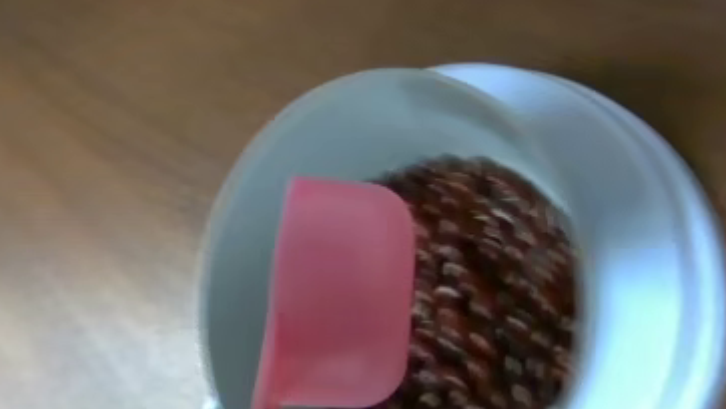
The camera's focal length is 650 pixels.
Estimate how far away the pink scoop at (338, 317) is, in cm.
12.4
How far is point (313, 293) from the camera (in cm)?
11.8
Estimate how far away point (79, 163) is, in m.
0.448
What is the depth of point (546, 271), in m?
0.175
